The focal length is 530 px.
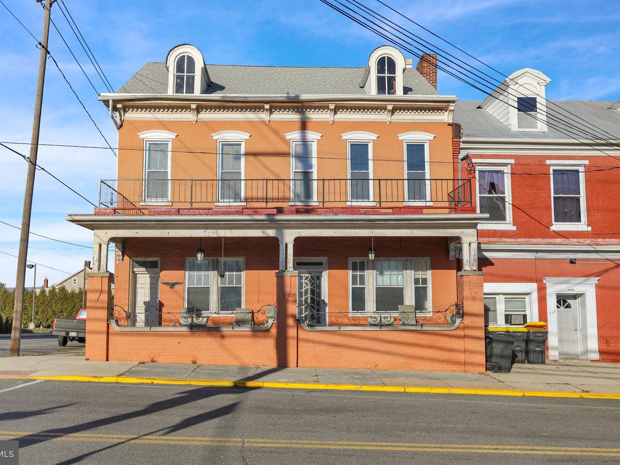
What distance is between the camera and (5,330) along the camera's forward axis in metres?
38.7

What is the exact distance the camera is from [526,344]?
54.6 ft

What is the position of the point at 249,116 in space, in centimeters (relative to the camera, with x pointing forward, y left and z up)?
(1725, 196, 377)

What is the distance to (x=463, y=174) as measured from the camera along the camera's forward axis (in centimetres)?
1783

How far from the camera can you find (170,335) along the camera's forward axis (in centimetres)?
1436

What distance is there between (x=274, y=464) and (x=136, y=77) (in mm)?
15119

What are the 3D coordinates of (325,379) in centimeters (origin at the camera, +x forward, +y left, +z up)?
(1273, -36, -349)

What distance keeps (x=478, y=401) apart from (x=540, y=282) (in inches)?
317

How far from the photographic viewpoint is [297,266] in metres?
17.0

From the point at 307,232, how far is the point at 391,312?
397 centimetres

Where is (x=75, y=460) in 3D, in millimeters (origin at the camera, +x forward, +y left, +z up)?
(6099, 2718, -2633)

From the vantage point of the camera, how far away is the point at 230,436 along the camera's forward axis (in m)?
7.37

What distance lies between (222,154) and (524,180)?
33.0ft

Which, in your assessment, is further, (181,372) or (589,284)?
(589,284)

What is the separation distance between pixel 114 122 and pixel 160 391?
31.9 ft

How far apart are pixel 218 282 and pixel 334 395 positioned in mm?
6894

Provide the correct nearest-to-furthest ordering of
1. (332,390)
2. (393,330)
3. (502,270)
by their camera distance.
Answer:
(332,390), (393,330), (502,270)

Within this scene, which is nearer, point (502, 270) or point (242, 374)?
point (242, 374)

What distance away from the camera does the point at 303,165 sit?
1722 cm

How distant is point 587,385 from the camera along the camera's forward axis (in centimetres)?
1297

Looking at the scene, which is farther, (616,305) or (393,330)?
(616,305)

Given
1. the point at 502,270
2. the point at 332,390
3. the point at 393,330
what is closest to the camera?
the point at 332,390

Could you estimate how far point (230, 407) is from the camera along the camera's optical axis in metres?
9.30
